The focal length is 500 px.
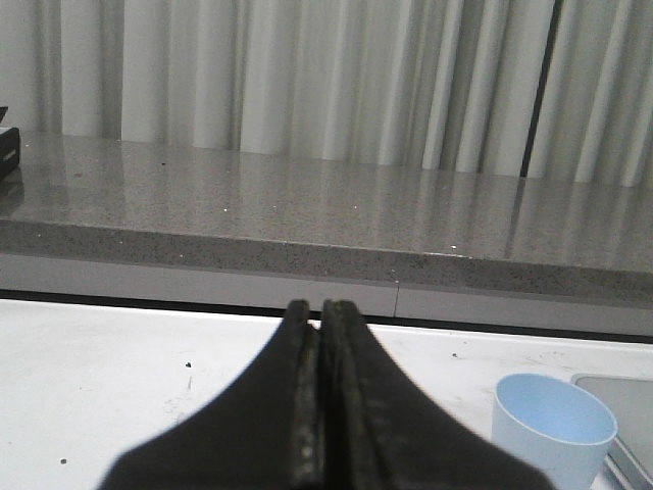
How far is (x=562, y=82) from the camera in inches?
45.33

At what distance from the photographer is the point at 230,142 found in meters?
1.19

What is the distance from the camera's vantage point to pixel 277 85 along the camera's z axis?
1.13 meters

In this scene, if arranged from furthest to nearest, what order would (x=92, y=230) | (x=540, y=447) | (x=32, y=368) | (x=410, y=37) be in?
(x=410, y=37) → (x=92, y=230) → (x=32, y=368) → (x=540, y=447)

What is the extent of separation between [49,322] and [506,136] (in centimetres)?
101.8

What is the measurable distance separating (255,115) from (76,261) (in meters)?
0.65

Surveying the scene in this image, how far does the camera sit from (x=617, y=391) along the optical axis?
1.457 ft

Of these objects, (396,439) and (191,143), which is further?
(191,143)

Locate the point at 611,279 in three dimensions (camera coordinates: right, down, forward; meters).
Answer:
(0.331, 0.066, 0.588)

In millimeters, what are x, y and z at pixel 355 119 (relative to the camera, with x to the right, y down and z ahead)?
(67, -242, 1185)

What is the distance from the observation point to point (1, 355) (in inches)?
18.62

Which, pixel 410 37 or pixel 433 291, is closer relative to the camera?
pixel 433 291

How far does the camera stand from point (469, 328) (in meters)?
0.62

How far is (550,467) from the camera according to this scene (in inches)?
12.31

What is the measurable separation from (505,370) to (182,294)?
1.228 ft

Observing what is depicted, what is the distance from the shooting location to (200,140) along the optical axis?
1137 mm

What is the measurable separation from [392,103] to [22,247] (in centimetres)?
81.2
